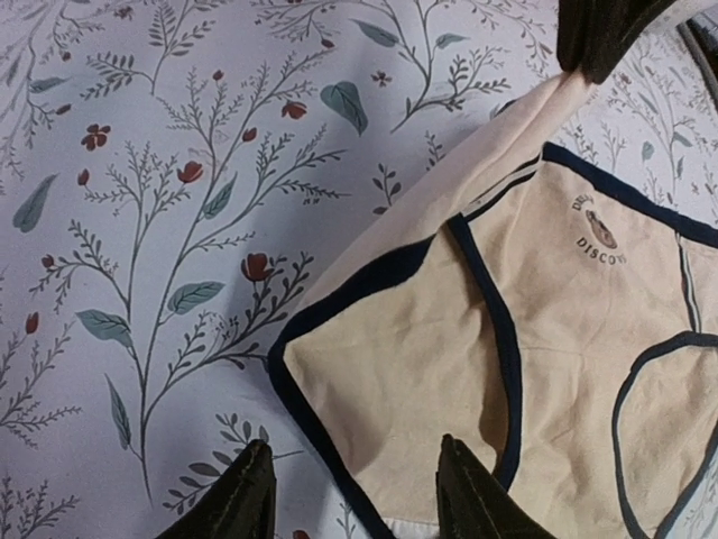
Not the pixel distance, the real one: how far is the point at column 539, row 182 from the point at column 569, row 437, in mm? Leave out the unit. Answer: 121
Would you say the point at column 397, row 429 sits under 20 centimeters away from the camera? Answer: Yes
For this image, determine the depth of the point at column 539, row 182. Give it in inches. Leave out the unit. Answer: 6.8
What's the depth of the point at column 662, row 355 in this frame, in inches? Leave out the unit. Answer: 6.0
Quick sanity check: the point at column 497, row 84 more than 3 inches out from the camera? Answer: Yes
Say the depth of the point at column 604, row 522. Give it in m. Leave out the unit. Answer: 0.125
